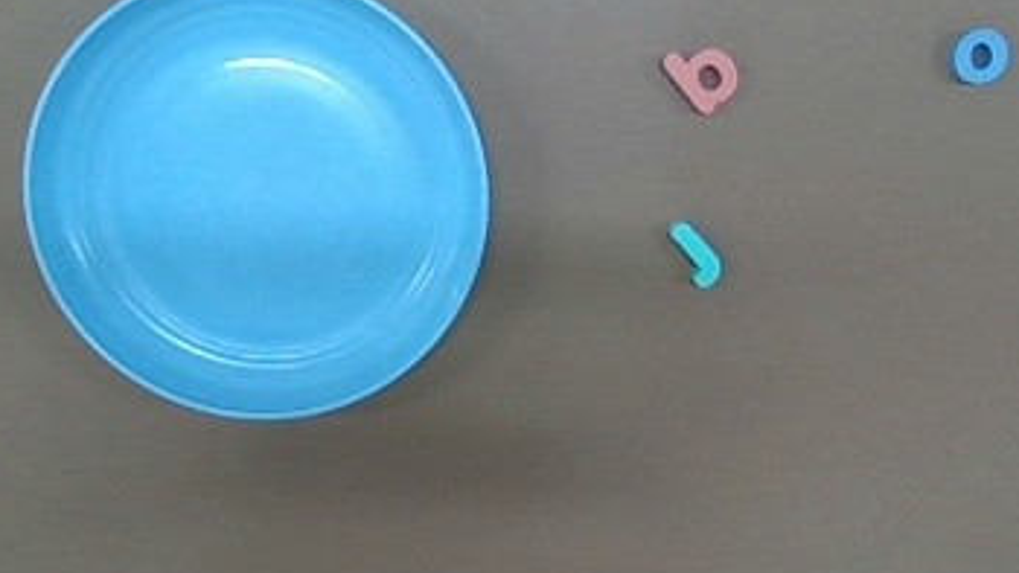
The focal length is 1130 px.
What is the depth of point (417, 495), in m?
0.550
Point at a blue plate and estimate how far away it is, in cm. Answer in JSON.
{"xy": [257, 175], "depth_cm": 50.3}
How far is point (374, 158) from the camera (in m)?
0.504
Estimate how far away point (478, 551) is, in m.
0.559
